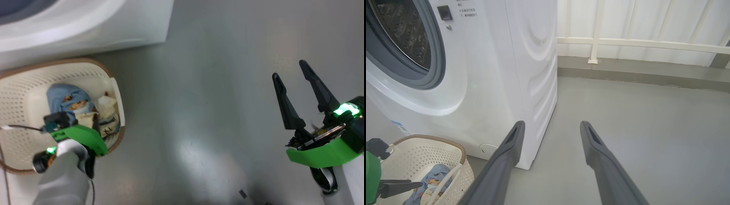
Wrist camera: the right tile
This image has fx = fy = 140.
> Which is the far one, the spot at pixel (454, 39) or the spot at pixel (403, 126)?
the spot at pixel (403, 126)
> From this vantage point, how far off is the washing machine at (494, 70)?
24cm
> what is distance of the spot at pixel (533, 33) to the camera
33cm
